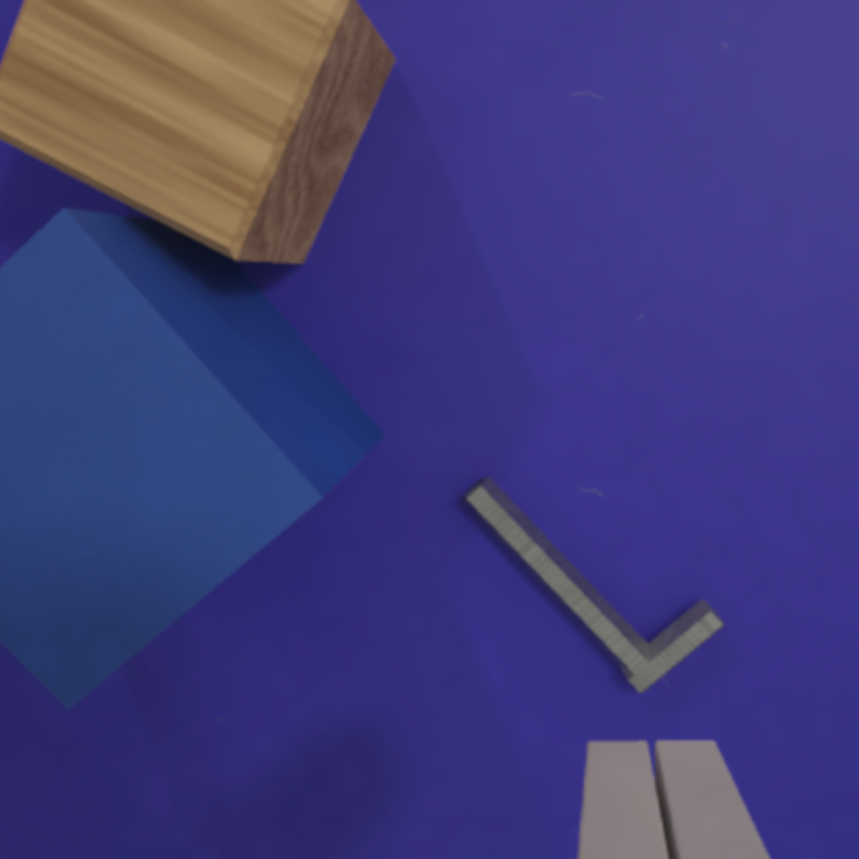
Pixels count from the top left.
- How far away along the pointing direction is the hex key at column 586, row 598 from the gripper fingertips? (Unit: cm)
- 10 cm
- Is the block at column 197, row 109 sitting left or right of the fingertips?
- left
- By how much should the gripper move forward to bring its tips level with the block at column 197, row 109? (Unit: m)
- 0.06 m
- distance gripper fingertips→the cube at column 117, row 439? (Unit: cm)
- 10 cm
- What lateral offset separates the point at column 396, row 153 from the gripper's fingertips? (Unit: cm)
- 5 cm to the left
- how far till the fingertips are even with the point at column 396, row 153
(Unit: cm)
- 11 cm
